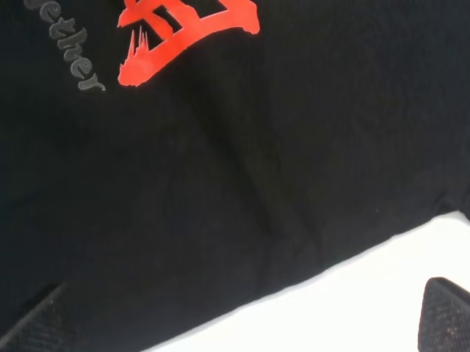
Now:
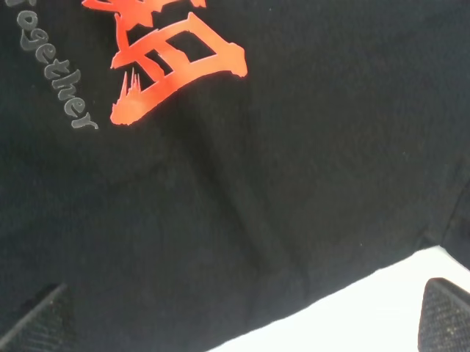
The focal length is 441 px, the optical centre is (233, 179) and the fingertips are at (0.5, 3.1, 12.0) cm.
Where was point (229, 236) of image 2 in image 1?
[239, 202]
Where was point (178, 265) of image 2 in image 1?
[187, 231]
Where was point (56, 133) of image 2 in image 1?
[62, 96]
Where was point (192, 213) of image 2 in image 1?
[201, 178]
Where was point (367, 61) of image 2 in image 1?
[386, 18]
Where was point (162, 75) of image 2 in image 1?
[171, 32]
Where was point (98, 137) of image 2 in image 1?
[105, 99]
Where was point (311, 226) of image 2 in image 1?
[325, 192]
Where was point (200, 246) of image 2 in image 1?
[209, 212]
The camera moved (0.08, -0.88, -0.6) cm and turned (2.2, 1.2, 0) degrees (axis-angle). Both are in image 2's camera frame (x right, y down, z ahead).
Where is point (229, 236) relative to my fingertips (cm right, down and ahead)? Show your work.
In image 1: (239, 202)
Lens distortion: small
Without the rotation = (239, 202) rotated by (-2.2, -1.2, 0) degrees = (230, 219)
Shift in y = 219 - 236 = -17 px
Pixels from centre = 219 - 179 = 40 px
Depth = (focal length * move down - pixels from centre * move ahead) / shift = (441 * (-0.88) - 40 * (-0.6)) / (-17) = (-388.08 - (-24)) / (-17) = -364.08 / (-17) = 21.4 cm
Right of the camera = (x - centre x) * depth / focal length = (229 - 233) * 21.4 / 441 = -0.2 cm
Down from the camera = (y - centre y) * depth / focal length = (236 - 179) * 21.4 / 441 = 2.8 cm
From the fingertips = (right, down, depth) - fingertips = (-0.2, 2.8, 21.4) - (0.5, 3.1, 12.0) = (-0.7, -0.3, 9.4) cm
Would closing now pinch that exact spot? no
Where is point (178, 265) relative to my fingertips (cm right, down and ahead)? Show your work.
In image 1: (187, 231)
Lens distortion: small
Without the rotation = (187, 231) rotated by (-2.2, -1.2, 0) degrees = (177, 248)
Shift in y = 248 - 265 = -17 px
Pixels from centre = 248 - 179 = 69 px
Depth = (focal length * move down - pixels from centre * move ahead) / shift = (441 * (-0.88) - 69 * (-0.6)) / (-17) = (-388.08 - (-41.4)) / (-17) = -346.68 / (-17) = 20.4 cm
Right of the camera = (x - centre x) * depth / focal length = (178 - 233) * 20.4 / 441 = -2.5 cm
Down from the camera = (y - centre y) * depth / focal length = (265 - 179) * 20.4 / 441 = 4.0 cm
From the fingertips = (right, down, depth) - fingertips = (-2.5, 4.0, 20.4) - (0.5, 3.1, 12.0) = (-3.0, 0.9, 8.4) cm
Would closing now pinch that exact spot? no
